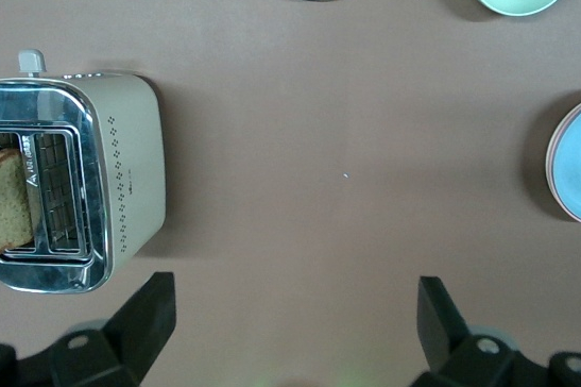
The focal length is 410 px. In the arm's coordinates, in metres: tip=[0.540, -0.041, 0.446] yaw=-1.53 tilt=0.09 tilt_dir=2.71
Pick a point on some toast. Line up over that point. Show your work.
Toast: at (3, 202)
Spot straight below the gripper: (328, 135)
Offset right in the image ≈ -0.349 m
Offset up in the image ≈ -0.042 m
Image right, in the arm's axes = (cos(yaw), sin(yaw)) = (cos(-1.53), sin(-1.53)) = (0.041, -0.999)
Image up, in the arm's axes = (-sin(yaw), cos(yaw)) = (0.999, 0.041)
Move = offset right × image right + offset up × image up = -0.349 × (0.041, -0.999) + (-0.042) × (0.999, 0.041) = (-0.056, 0.347) m
New position = tip + move = (0.540, -0.041) + (-0.056, 0.347) = (0.484, 0.306) m
Length of the move = √((-0.056)² + 0.347²) = 0.351 m
Lined up already (within 0.02 m)? 0.351 ≥ 0.02, so no
